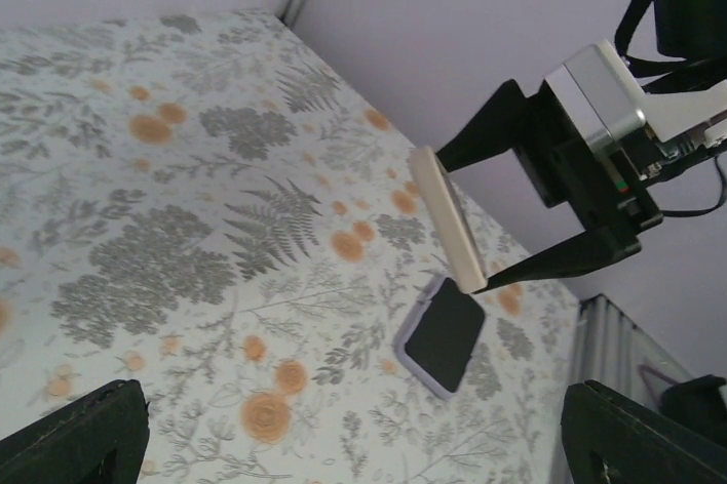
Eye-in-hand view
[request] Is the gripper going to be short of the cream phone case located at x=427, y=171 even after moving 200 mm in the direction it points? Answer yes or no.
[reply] No
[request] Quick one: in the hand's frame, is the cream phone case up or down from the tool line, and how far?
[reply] That's 12 mm up, gripper frame.
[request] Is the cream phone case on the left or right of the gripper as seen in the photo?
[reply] Right, as far as I can tell.
